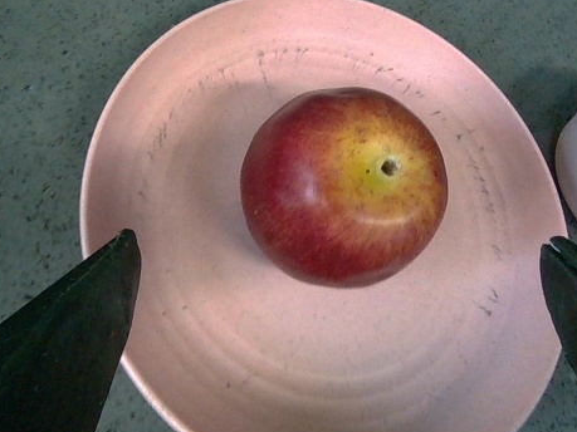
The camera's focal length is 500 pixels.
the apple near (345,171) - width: 7.7 cm
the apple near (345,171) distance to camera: 17.0 cm
